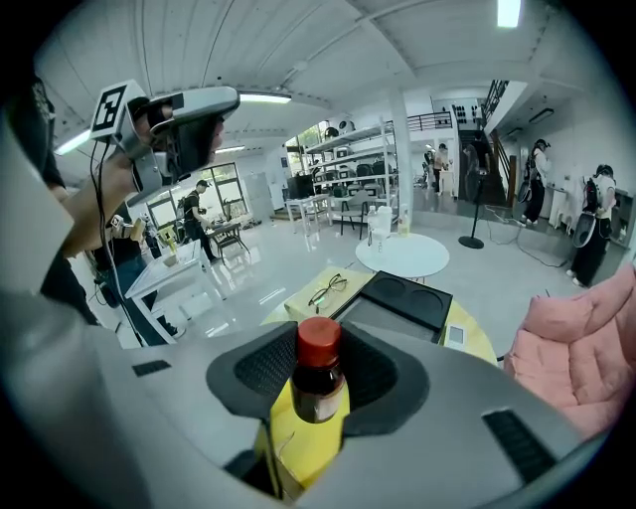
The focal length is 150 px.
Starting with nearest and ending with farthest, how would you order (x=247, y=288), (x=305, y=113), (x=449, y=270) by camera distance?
(x=449, y=270)
(x=247, y=288)
(x=305, y=113)

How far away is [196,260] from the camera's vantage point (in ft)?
2.803

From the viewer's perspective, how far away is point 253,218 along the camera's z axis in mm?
5623

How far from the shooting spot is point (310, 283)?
0.479 m

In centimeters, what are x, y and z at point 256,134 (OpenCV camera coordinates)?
(-179.0, -336.5, 358.1)

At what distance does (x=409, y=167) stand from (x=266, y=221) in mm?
5087

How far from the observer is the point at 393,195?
2623mm

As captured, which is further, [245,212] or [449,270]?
[245,212]

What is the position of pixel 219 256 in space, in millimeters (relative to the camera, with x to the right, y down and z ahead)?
(-2404, 160, 3272)

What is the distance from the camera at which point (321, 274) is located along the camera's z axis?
0.513 meters

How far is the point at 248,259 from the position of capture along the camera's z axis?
110.12 inches

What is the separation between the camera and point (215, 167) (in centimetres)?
465.7

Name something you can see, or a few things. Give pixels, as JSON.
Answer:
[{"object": "small bottle", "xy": [316, 395]}]

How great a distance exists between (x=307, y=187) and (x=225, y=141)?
2.870m

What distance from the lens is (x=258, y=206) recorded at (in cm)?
561.4

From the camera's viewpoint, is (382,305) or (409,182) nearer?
(382,305)

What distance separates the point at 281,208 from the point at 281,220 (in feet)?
3.697

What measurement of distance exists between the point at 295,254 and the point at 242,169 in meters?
4.756
